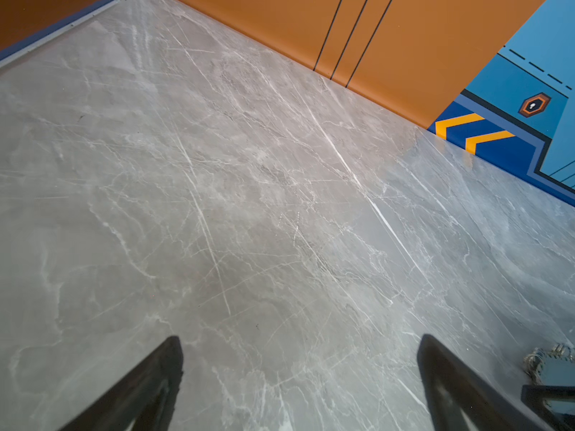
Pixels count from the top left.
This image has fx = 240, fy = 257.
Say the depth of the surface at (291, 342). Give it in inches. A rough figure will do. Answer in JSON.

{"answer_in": 8}

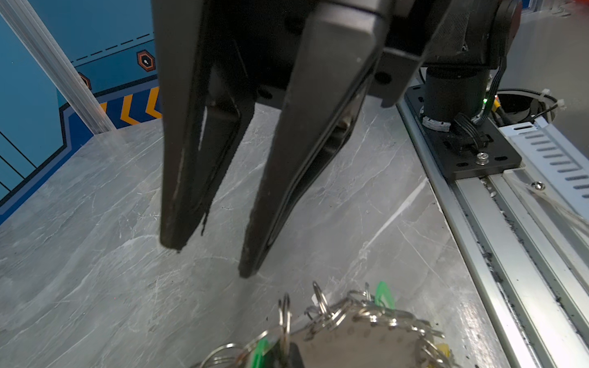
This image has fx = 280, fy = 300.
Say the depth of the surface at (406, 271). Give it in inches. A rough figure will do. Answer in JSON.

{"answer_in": 9}

